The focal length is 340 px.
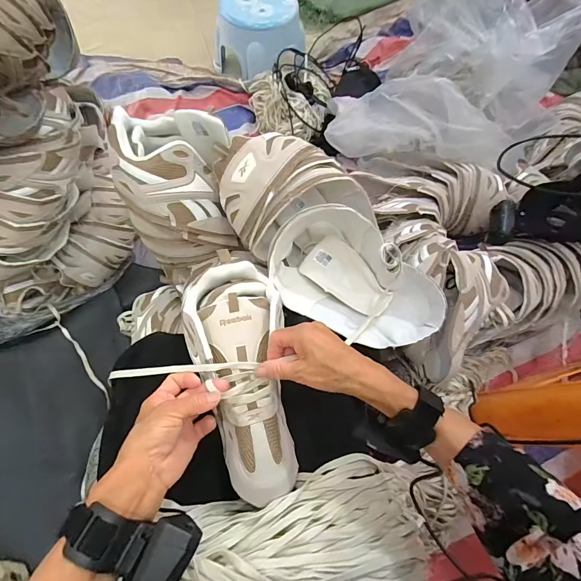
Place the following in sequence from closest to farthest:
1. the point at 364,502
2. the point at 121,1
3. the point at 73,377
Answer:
1. the point at 364,502
2. the point at 73,377
3. the point at 121,1

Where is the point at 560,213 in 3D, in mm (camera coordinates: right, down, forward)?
(556, -159, 710)

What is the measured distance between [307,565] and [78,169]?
73.4 cm

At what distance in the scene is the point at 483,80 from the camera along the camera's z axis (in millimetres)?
801

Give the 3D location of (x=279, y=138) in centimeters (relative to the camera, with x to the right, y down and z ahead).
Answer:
(-1.5, -21.2, 48.1)

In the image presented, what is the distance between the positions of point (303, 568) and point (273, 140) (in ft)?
1.624

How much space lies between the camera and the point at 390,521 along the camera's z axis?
1.189ft

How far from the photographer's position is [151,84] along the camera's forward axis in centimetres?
105.1

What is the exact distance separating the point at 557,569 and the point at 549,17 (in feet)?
3.351

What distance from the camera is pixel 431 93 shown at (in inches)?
27.14

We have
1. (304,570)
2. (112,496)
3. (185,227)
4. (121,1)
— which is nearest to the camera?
(112,496)

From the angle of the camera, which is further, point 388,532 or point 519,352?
point 519,352

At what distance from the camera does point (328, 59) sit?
1.074 metres

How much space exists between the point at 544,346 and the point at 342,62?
957 millimetres

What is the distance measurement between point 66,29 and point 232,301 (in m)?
0.613

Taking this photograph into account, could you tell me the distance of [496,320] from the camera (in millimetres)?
643

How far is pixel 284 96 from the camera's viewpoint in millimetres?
908

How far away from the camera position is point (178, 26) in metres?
1.238

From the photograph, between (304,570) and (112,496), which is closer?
(112,496)

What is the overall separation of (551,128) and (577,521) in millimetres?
944

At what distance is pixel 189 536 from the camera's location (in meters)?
0.264

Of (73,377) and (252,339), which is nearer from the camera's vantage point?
(252,339)

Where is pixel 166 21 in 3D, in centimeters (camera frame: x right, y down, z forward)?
(-44.8, -97.4, 124.7)
